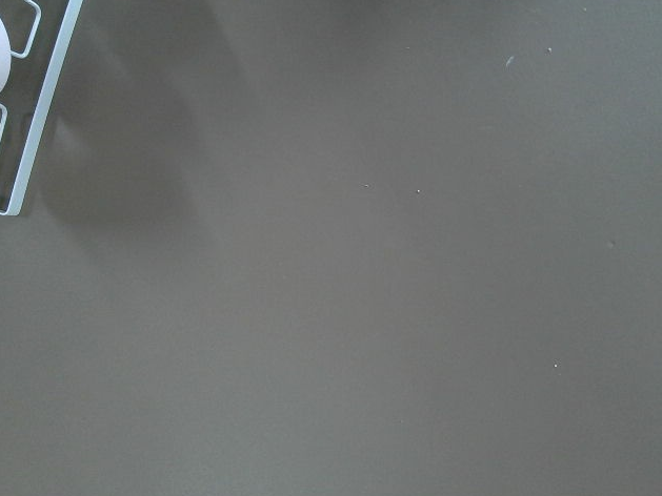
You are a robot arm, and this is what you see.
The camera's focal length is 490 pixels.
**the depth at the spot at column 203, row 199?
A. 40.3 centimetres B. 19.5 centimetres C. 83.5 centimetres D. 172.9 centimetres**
A.

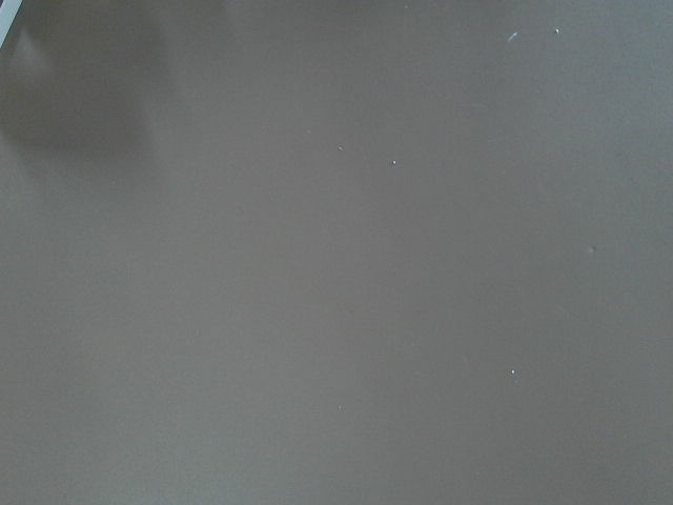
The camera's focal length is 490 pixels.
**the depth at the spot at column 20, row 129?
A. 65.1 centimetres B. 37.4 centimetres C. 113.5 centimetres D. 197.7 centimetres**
B.

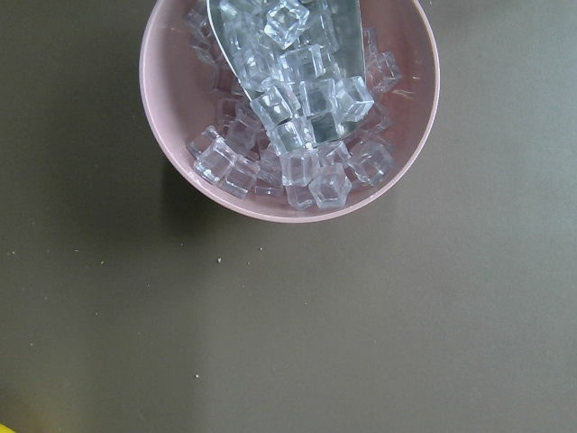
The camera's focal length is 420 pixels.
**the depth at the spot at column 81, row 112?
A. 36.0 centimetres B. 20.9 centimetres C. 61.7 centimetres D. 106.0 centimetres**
A.

